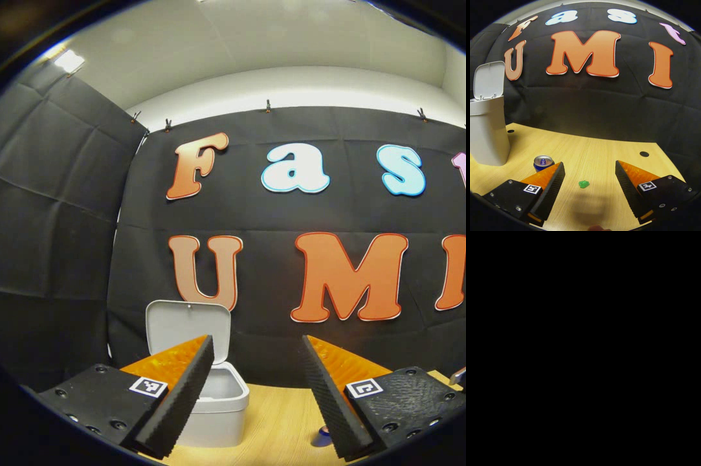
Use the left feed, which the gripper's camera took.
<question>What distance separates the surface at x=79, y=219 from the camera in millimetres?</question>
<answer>The depth is 755 millimetres.</answer>
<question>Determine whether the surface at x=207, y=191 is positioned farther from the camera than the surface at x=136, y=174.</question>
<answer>nope</answer>
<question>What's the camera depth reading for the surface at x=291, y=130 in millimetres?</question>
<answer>Roughly 834 millimetres from the viewpoint.</answer>
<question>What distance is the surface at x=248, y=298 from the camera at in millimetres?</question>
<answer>The surface at x=248, y=298 sits about 693 millimetres away.</answer>
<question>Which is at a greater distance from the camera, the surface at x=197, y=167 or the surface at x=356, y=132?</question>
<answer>I'd go with the surface at x=197, y=167.</answer>
